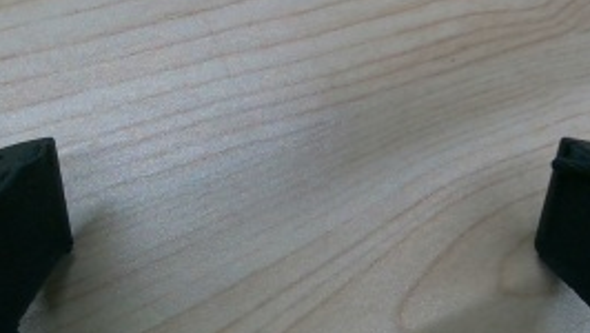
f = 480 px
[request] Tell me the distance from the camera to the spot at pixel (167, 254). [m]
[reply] 0.103 m
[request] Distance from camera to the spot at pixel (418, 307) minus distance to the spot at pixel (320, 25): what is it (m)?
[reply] -0.026 m
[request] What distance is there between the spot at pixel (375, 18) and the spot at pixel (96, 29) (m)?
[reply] 0.073 m
